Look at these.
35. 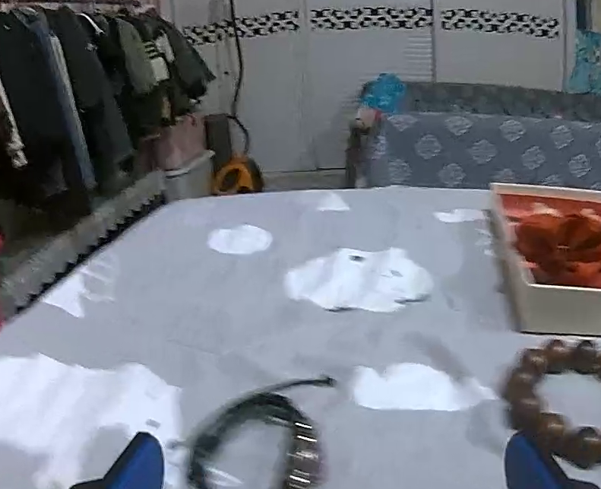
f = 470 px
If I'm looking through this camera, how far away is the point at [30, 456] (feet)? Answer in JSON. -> {"value_ft": 0.7}
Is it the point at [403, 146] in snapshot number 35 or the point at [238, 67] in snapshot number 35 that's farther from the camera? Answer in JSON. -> {"value": "point at [238, 67] in snapshot number 35"}
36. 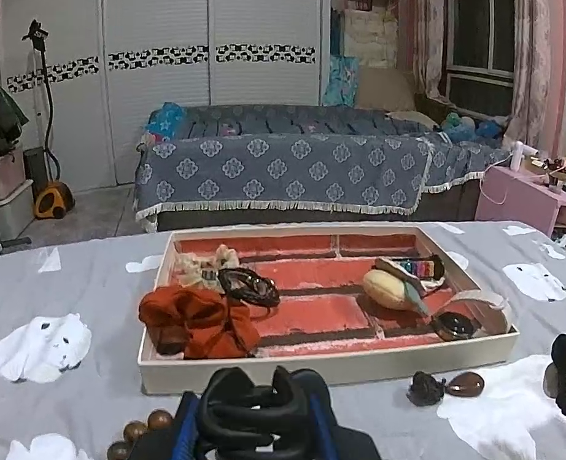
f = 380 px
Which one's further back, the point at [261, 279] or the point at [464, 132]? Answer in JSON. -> {"value": "point at [464, 132]"}
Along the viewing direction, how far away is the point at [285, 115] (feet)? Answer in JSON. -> {"value_ft": 10.3}
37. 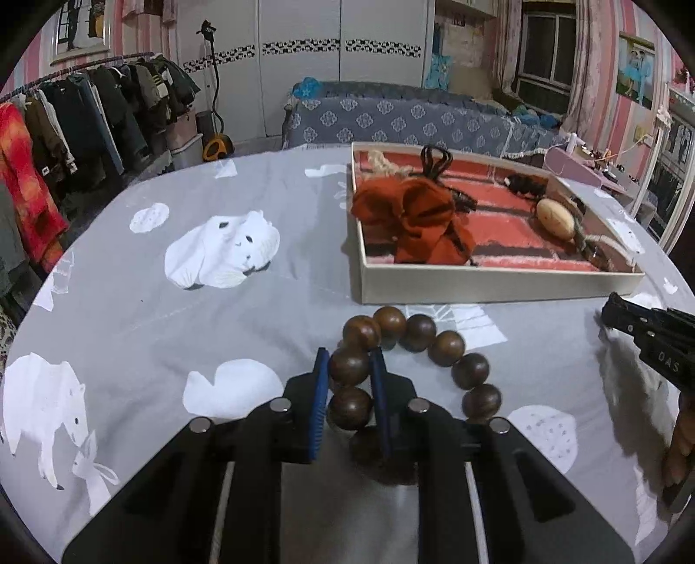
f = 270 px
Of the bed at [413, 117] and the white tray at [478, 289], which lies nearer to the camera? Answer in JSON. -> {"value": "white tray"}
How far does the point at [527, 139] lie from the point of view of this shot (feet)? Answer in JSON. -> {"value_ft": 4.1}
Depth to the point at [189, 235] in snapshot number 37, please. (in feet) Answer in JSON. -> {"value_ft": 0.7}
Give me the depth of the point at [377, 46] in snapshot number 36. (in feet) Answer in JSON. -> {"value_ft": 11.3}
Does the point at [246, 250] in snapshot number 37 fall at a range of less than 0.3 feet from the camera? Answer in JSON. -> {"value": false}
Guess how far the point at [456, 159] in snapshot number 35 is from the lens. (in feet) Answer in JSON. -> {"value_ft": 4.7}
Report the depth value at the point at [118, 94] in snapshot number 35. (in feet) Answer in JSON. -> {"value_ft": 5.7}
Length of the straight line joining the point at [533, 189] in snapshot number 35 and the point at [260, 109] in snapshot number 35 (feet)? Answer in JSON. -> {"value_ft": 10.5}
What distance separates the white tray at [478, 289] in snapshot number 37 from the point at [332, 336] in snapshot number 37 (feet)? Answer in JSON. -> {"value_ft": 0.3}
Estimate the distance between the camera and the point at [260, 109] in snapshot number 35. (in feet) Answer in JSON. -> {"value_ft": 11.3}
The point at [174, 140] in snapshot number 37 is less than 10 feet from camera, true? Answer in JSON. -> {"value": true}
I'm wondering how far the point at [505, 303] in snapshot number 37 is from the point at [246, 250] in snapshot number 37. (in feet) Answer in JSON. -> {"value_ft": 0.7}
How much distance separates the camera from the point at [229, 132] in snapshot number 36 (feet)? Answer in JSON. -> {"value_ft": 8.4}
